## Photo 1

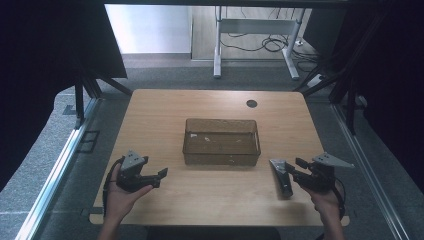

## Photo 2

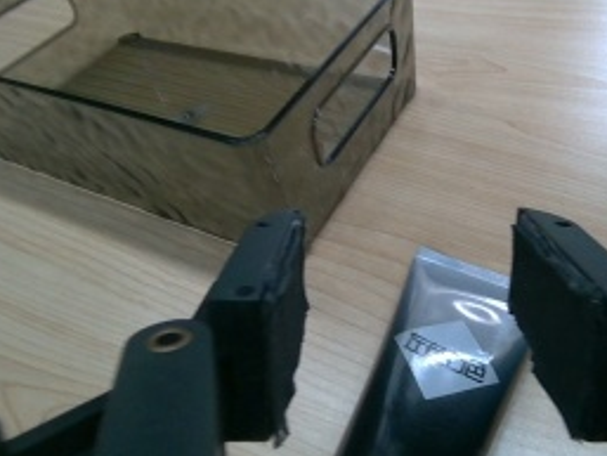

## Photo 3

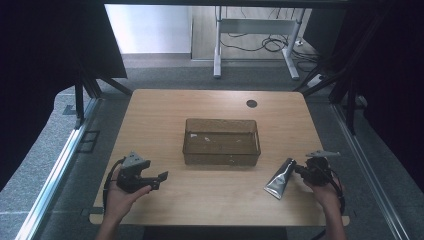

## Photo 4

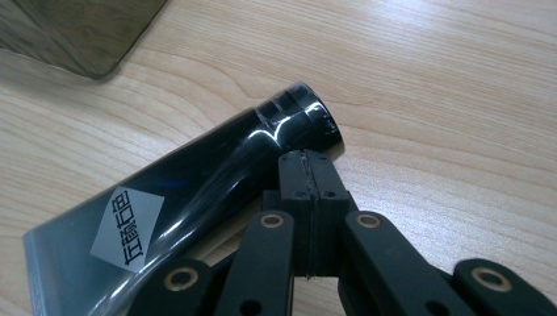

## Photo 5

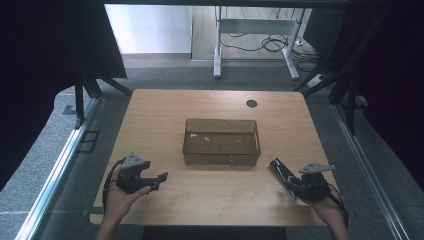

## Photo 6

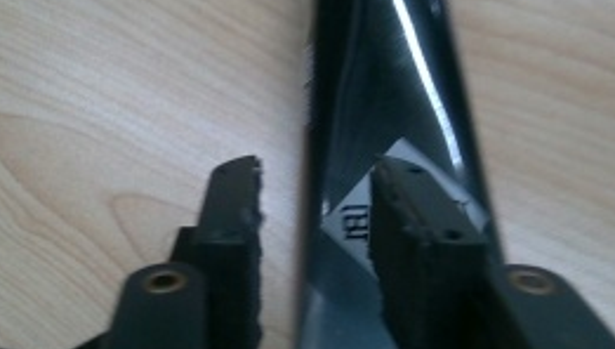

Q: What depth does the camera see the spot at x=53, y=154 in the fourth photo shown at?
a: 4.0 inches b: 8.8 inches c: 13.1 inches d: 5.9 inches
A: d
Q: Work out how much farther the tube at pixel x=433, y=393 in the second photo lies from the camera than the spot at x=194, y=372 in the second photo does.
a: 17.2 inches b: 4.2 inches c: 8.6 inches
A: b
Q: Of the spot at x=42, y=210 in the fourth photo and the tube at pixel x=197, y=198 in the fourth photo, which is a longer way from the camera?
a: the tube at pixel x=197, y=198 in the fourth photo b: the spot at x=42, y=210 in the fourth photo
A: b
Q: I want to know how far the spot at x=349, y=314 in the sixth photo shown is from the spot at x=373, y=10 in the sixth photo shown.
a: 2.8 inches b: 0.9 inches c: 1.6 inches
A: a
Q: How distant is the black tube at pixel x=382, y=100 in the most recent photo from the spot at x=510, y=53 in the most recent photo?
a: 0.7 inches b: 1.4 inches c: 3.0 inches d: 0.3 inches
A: c
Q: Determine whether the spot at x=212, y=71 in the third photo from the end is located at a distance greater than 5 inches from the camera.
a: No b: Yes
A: b
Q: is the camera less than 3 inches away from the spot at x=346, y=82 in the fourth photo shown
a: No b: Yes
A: a
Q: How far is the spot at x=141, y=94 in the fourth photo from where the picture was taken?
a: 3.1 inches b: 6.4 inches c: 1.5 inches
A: b
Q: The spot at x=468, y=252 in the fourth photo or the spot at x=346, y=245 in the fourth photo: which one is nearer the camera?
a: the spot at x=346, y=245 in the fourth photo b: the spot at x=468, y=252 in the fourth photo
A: a
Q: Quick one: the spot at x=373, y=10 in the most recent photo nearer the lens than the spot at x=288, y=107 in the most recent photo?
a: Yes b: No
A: a
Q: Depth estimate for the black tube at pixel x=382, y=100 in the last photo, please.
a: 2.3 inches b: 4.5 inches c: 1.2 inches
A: b
